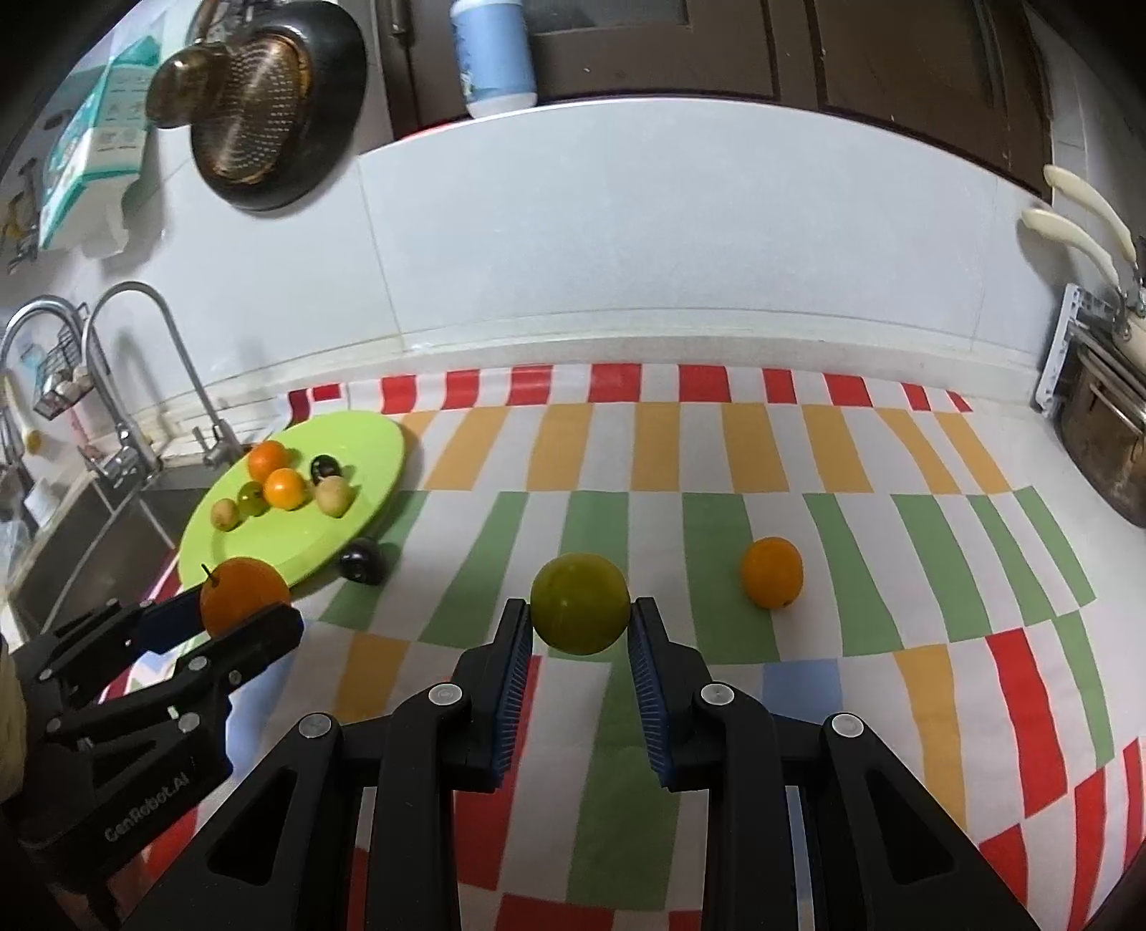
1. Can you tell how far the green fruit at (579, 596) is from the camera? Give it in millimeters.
109 millimeters.
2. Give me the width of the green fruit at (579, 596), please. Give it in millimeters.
26 millimeters.
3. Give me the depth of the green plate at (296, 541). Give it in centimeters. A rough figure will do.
26 centimeters.
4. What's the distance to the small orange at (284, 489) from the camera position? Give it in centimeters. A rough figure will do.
28 centimeters.
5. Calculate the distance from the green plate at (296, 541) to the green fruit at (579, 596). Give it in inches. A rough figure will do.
10 inches.
